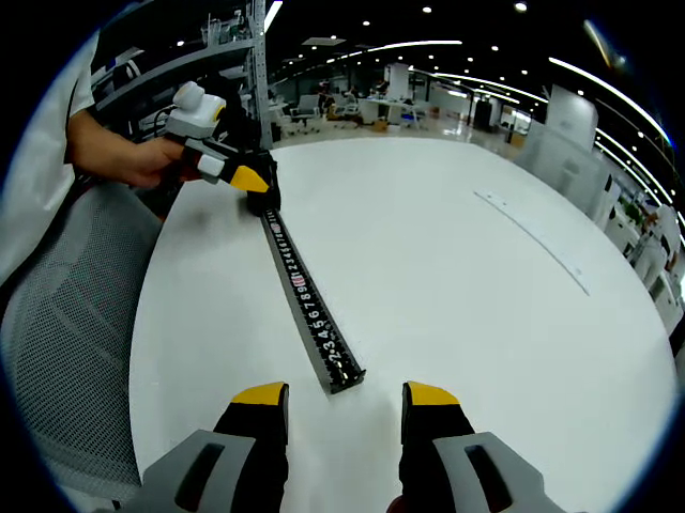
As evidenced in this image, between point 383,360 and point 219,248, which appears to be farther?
point 219,248

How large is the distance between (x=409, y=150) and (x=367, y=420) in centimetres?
59.9

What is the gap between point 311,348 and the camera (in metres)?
0.161

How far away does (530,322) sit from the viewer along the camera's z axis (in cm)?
16.8

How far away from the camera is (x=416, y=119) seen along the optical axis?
397.6cm

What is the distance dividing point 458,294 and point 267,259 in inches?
7.70

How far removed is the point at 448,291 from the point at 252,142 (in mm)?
1164

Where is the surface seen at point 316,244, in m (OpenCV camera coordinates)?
(-0.032, -0.029, 0.242)

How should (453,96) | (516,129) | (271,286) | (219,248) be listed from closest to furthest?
(271,286)
(219,248)
(516,129)
(453,96)

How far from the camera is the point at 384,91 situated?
13.396ft

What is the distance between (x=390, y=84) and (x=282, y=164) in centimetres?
546.0

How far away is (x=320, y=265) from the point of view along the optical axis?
0.721 feet

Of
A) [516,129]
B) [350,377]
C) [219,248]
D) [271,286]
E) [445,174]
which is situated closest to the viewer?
[350,377]

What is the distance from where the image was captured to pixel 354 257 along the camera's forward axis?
22.8 centimetres

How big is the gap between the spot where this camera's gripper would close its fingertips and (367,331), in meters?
0.050

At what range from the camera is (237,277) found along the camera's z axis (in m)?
0.209

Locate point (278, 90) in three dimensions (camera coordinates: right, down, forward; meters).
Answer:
(-1.570, -4.230, 3.884)

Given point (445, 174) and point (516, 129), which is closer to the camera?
point (445, 174)

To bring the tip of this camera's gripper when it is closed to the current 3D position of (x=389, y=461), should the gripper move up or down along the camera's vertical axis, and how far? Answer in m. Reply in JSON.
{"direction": "down", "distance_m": 0.059}

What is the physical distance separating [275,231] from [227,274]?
80 mm

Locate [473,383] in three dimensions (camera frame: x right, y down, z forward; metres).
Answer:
(0.097, 0.085, 0.137)

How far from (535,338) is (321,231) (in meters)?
0.261

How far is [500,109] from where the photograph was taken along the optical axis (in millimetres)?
3492

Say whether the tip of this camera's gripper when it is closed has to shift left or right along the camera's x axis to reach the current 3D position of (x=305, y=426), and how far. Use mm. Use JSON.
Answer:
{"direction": "left", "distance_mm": 30}

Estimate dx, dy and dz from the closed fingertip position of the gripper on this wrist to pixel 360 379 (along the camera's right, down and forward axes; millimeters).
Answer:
(6, 12, 16)

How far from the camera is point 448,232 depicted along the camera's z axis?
26.0 centimetres

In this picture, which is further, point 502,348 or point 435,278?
point 435,278
